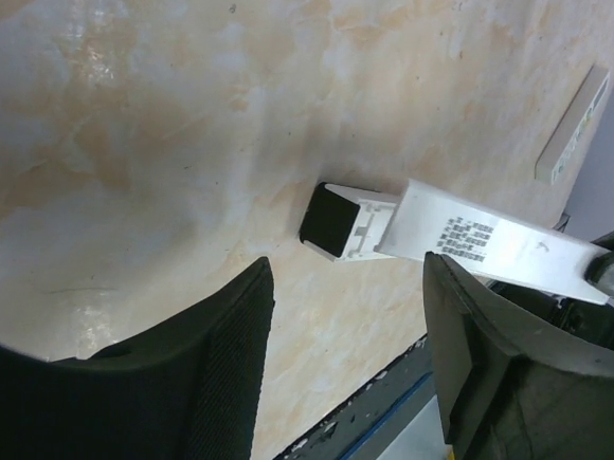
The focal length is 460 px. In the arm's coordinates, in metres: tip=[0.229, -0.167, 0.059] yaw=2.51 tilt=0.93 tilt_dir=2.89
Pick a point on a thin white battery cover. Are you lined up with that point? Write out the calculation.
Thin white battery cover: at (486, 240)
Spot straight below the gripper: (255, 213)
Gap right in the picture ≈ 0.056 m
Gap up in the picture ≈ -0.012 m
Picture right, in the arm's axes = (cos(yaw), sin(yaw)) = (cos(2.51), sin(2.51)) = (-0.807, 0.590)
Picture up, in the arm's axes = (-sin(yaw), cos(yaw)) = (-0.590, -0.807)
Move = gap right × picture right + gap up × picture up = 0.056 × (-0.807, 0.590) + (-0.012) × (-0.590, -0.807) = (-0.038, 0.043) m
Goal = tip + move = (0.229, -0.167) + (-0.038, 0.043) = (0.191, -0.124) m
Length of the move = √((-0.038)² + 0.043²) = 0.057 m
Lined up (within 0.02 m)? 0.057 ≥ 0.02, so no
